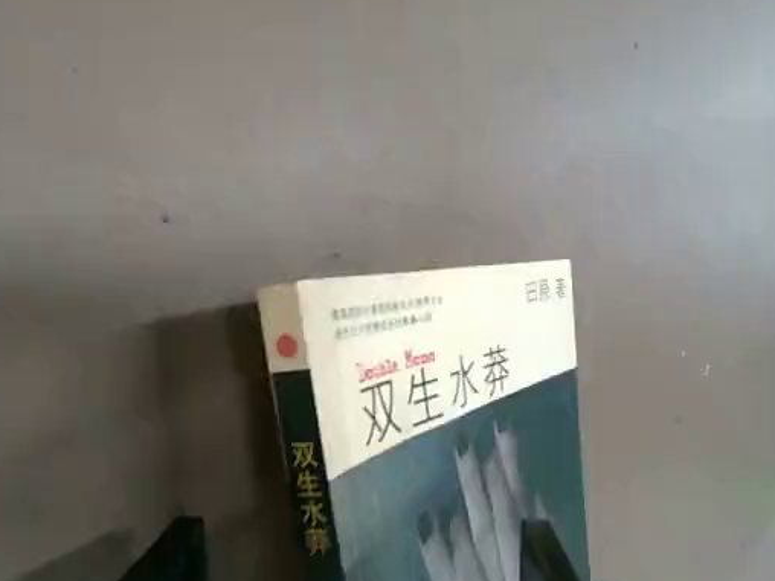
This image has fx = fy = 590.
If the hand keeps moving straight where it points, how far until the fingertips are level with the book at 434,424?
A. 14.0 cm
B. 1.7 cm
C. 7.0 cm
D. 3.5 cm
D.
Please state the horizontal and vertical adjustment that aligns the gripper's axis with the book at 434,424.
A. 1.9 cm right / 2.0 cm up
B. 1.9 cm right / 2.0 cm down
A.
